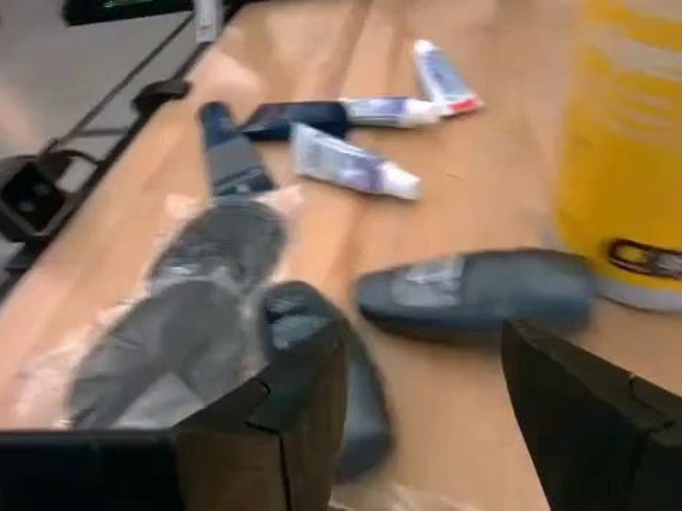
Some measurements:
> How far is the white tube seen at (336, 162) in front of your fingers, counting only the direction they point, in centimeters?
Around 22.7 cm
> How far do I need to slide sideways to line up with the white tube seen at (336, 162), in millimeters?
42 mm to the left
